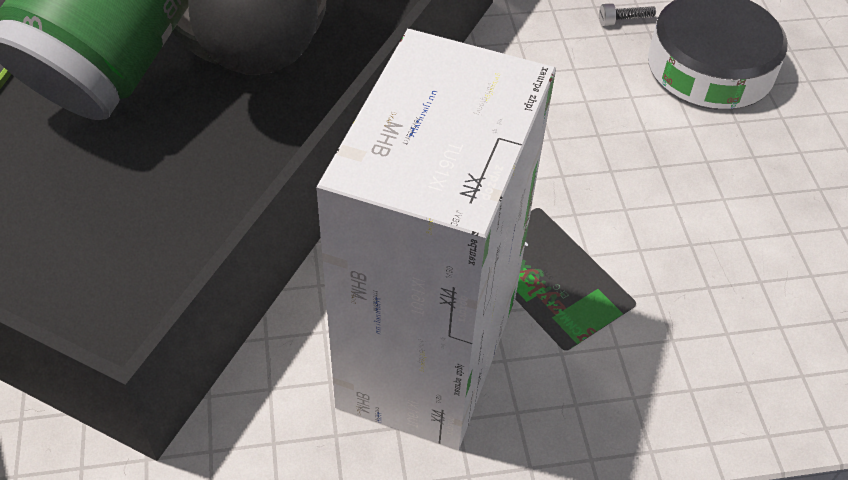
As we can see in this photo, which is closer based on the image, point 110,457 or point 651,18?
point 110,457

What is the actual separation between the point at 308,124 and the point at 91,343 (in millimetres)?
193

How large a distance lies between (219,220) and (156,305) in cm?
6.6

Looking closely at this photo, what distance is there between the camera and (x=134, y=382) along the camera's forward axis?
435 mm

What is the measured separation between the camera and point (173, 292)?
21.46 inches

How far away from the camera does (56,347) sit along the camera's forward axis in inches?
17.25

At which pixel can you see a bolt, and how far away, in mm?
(615, 14), 688 mm

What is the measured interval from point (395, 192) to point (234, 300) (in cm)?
16.0

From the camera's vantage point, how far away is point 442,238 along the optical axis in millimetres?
369

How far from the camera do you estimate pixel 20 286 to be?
54.5cm

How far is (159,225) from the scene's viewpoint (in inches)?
22.58

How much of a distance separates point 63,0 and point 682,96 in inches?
15.00

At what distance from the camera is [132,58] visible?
56.4cm

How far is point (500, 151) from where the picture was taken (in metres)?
0.386

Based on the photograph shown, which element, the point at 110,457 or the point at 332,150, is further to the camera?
the point at 332,150

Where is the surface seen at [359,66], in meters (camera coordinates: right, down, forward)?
(-0.043, -0.115, 0.661)

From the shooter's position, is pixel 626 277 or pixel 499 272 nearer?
pixel 499 272

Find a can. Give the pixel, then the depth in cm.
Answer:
(717, 52), 63.2 cm

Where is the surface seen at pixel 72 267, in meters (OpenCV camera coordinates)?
(-0.196, 0.015, 0.554)
